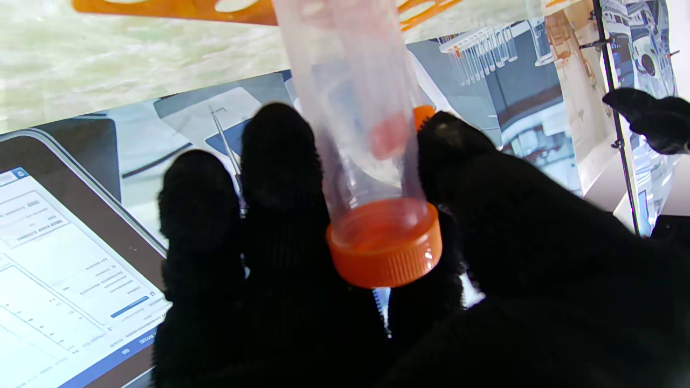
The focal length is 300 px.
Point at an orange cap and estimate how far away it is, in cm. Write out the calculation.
Location: (384, 254)
Edge pixels: (378, 201), (391, 286)
Size in pixels = √((391 - 378)² + (286 - 201)²) = 86 px
Real size ≈ 2.7 cm
Depth = focal length · real size / size in pixels = 300 · 2.7 / 86 = 9.4 cm
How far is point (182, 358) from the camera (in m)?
0.075
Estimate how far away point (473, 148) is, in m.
0.079
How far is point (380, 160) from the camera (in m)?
0.098
